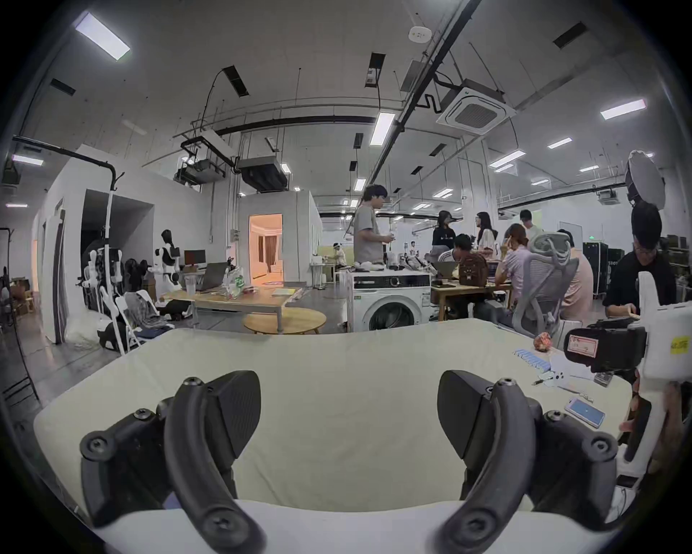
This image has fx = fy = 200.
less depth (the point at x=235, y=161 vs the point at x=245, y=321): point at x=245, y=321
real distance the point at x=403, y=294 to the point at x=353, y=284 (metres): 0.4
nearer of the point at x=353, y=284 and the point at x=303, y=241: point at x=353, y=284
